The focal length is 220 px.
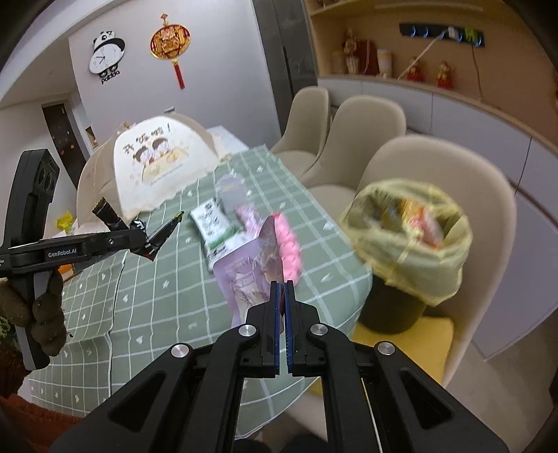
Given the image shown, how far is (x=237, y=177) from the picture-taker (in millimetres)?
405

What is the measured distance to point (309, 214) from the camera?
39.6cm

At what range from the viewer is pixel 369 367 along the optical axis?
6.3 cm

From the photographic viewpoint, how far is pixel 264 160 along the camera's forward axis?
2.006ft

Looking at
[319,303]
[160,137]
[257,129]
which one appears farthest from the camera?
[257,129]

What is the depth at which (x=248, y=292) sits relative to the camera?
15.1cm

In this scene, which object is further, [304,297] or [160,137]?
[160,137]

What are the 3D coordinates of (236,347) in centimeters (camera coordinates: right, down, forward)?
(-1.5, 4.0, 6.7)

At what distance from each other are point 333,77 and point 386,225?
1129 mm

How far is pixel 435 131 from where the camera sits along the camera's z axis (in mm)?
606

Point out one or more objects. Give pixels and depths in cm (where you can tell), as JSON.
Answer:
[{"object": "yellow bag", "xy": [411, 237]}, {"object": "pink-purple snack pouch", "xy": [244, 275], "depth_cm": 15.7}]

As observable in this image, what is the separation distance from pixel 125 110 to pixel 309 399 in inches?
93.52

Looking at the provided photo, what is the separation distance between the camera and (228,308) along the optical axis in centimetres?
28.1

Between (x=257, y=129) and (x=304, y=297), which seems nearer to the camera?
(x=304, y=297)

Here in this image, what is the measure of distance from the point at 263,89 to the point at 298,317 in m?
2.251

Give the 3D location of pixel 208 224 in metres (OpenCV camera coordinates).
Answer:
(-0.131, -0.018, 0.379)

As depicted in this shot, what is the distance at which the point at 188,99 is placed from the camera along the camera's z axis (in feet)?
5.203

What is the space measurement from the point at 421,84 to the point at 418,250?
0.867 m
